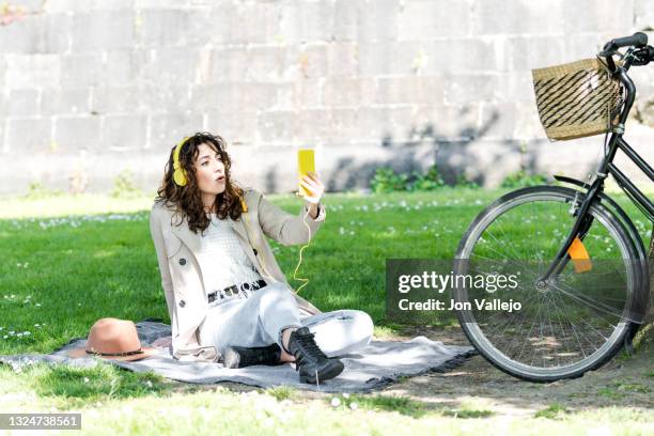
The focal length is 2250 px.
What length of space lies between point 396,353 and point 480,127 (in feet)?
56.2

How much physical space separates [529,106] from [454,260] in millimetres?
18581

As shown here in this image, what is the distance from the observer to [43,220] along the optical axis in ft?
83.1

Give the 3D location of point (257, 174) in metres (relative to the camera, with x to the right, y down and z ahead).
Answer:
(-0.92, -0.57, 29.69)

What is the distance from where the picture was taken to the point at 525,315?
12828 millimetres

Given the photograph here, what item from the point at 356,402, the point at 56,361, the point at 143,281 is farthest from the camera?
the point at 143,281

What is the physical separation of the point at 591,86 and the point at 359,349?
257cm

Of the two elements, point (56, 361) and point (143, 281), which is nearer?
point (56, 361)

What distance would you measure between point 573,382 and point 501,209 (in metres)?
0.90

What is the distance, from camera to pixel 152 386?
10469 mm

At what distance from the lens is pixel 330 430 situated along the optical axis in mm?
8625

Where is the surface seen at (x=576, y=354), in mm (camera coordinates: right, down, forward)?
(1338, 731, 12062)

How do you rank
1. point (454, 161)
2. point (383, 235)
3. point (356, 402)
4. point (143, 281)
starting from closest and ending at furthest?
point (356, 402)
point (143, 281)
point (383, 235)
point (454, 161)

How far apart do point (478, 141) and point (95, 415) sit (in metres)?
20.2

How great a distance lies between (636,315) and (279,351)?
85.9 inches

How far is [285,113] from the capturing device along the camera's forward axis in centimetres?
3028

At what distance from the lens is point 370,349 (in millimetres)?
12336

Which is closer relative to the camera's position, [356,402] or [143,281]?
[356,402]

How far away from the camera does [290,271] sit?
17.5 m

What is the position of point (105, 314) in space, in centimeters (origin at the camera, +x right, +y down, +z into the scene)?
(-146, 63, 1477)

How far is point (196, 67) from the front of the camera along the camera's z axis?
1220 inches

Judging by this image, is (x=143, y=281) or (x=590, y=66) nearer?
(x=590, y=66)

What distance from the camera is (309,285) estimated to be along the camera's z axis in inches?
642
